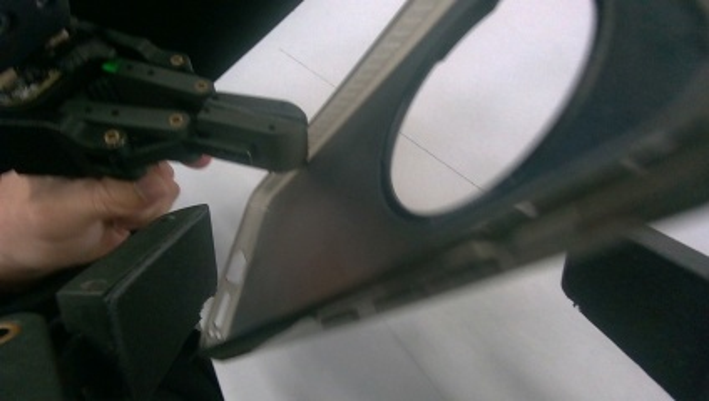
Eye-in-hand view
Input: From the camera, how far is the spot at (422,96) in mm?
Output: ~271 mm.
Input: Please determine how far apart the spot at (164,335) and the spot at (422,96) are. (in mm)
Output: ~243 mm.
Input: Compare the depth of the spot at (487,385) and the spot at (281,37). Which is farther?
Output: The spot at (281,37).
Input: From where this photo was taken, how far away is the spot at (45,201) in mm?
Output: ~153 mm.
